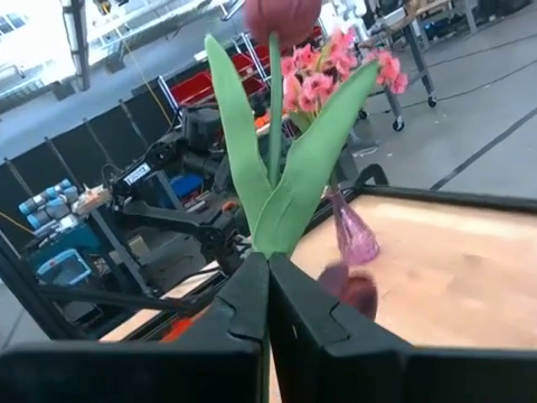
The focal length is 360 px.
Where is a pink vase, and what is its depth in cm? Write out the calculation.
Pixel: (358, 245)
Opposite edges: (340, 192), (364, 262)
Size in pixels = √((364 - 340)² + (262 - 192)²) = 74 px
Physical size ≈ 13.3 cm
Distance from the camera = focal length · physical size / size in pixels = 360 · 13.3 / 74 = 64.7 cm
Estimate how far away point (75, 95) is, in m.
4.18
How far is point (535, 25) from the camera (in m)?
4.19
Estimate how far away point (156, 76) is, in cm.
435.7
